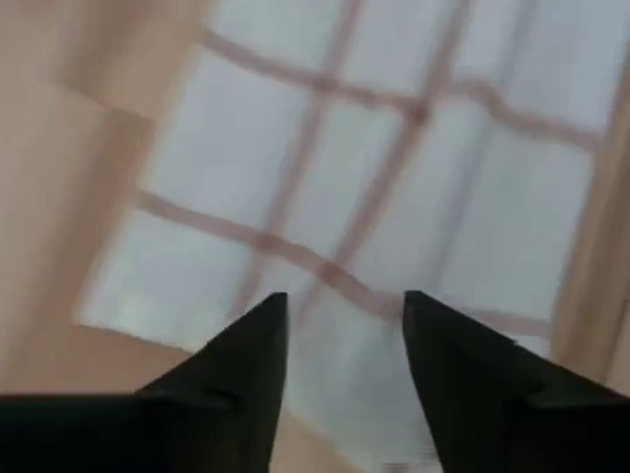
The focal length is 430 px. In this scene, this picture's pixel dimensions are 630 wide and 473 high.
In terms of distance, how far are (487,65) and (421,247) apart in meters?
0.078

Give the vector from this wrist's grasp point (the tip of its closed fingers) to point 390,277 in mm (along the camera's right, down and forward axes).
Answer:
(19, -5, 51)

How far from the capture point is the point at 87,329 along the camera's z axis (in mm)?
160

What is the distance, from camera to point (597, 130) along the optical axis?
16.5 cm

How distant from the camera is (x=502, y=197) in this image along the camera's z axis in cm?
16.3

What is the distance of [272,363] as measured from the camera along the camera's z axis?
0.258 ft

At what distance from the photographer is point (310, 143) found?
6.54 inches

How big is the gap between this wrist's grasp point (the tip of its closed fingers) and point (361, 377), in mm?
57

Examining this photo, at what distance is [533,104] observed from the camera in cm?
16.6

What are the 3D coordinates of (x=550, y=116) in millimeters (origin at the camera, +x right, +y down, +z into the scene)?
(92, -47, 166)

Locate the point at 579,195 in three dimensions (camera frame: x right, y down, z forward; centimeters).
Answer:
(10.1, -1.6, 16.2)

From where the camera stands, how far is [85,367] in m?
0.159

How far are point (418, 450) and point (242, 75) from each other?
0.158 m

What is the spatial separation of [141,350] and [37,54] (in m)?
0.128

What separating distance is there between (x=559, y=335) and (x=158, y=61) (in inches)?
7.43

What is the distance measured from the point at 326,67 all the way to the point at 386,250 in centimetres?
7.6

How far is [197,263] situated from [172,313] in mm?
21

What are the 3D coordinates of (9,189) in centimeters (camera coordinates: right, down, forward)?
(-12.1, -1.9, 16.7)

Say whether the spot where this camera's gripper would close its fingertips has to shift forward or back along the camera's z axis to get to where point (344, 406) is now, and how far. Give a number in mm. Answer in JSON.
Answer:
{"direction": "forward", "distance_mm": 46}

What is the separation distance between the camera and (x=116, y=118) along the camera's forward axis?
0.554ft

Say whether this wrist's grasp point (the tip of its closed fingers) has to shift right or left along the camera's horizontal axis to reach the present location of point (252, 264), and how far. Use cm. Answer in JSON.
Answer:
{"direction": "left", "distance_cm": 3.3}

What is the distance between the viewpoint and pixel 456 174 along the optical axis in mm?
164
